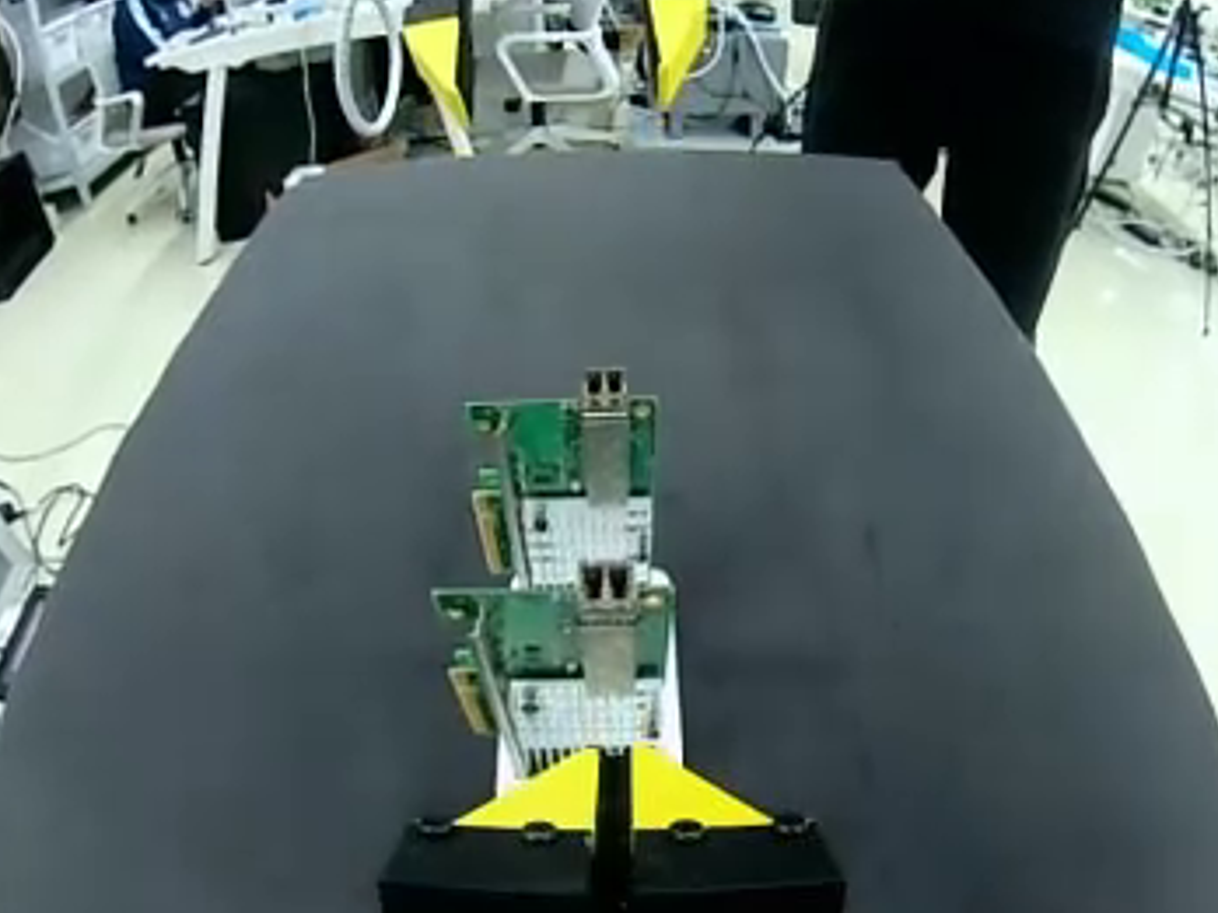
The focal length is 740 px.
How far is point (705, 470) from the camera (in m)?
0.420
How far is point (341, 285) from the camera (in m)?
0.567
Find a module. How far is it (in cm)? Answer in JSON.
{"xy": [561, 501], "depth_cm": 26.3}
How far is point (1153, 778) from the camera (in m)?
0.277
